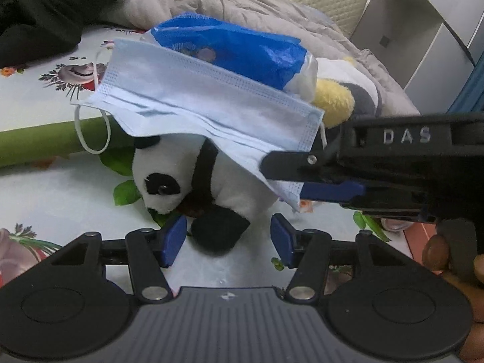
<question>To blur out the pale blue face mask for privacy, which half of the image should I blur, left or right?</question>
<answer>Left</answer>
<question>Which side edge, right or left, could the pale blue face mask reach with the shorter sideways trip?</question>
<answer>Left</answer>
